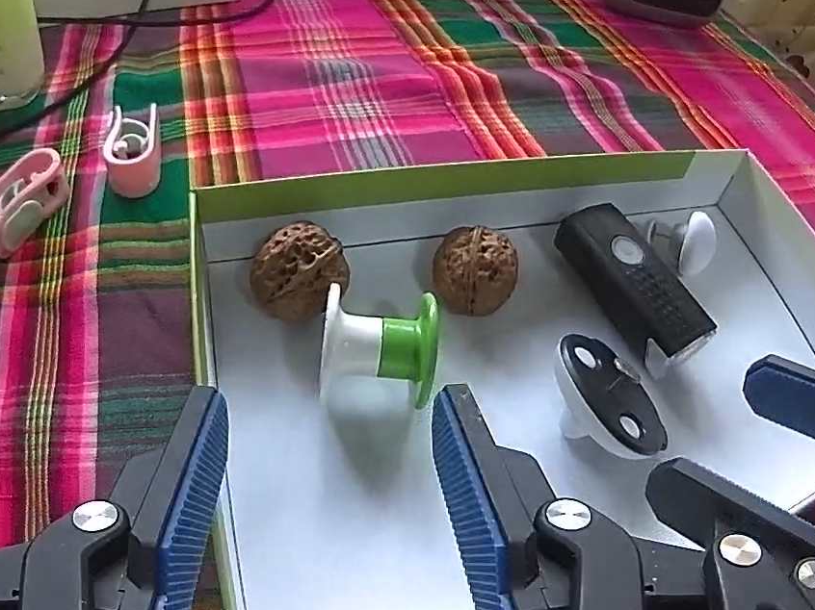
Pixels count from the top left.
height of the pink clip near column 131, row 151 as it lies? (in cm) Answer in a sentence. The pink clip near column 131, row 151 rises 1.8 centimetres from the work surface.
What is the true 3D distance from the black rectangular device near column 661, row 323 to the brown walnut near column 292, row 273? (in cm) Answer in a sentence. The black rectangular device near column 661, row 323 and the brown walnut near column 292, row 273 sit about 11.9 centimetres from each other.
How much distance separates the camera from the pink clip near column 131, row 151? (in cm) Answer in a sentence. From the look of it, the pink clip near column 131, row 151 is 23.8 centimetres from the camera.
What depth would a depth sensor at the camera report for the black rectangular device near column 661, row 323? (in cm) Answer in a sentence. The distance between the lens and the black rectangular device near column 661, row 323 is 16.9 centimetres.
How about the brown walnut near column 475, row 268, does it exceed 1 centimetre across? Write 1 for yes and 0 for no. 1
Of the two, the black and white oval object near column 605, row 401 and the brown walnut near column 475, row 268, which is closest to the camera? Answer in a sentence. Between the black and white oval object near column 605, row 401 and the brown walnut near column 475, row 268, the one more in the foreground is the black and white oval object.
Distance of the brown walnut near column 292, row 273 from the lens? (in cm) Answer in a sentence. Along the camera's viewing axis, the brown walnut near column 292, row 273 is 17.5 centimetres out.
